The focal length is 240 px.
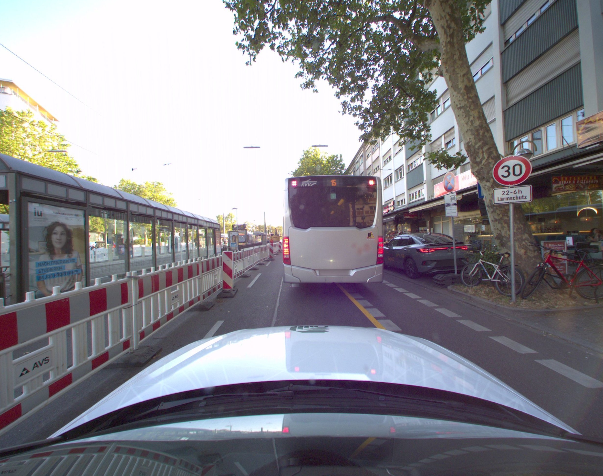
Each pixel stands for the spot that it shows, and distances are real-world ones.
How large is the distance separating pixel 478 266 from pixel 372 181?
350 cm

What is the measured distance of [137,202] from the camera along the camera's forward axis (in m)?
7.55

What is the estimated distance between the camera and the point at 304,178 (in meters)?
5.85

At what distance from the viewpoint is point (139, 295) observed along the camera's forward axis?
319 cm

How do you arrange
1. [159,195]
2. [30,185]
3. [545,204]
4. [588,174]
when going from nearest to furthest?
[30,185] → [588,174] → [545,204] → [159,195]

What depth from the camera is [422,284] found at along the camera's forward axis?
732 cm

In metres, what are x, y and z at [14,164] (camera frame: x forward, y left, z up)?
(4.29, 5.08, 1.29)

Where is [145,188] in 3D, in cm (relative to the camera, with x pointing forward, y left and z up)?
(5793, 3764, 1180)

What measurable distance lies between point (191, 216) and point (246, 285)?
21.2 feet

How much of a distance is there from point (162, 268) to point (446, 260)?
7871mm

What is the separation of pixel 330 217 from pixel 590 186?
30.1 ft

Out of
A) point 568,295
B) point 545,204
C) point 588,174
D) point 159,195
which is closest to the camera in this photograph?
point 568,295

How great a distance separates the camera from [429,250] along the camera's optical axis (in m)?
7.69

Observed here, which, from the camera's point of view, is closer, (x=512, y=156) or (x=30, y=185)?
(x=30, y=185)

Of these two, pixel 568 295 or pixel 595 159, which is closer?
pixel 568 295

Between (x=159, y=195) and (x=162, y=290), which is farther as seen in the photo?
(x=159, y=195)

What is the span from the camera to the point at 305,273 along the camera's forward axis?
5.84 metres

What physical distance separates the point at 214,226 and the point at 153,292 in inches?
484

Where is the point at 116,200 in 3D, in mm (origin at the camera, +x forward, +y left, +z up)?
(6340, 4884, 973)

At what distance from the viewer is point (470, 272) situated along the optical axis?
6.27m

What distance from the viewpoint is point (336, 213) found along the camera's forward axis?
5.80m

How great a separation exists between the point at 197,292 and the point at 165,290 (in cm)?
139

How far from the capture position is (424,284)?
7.28 metres
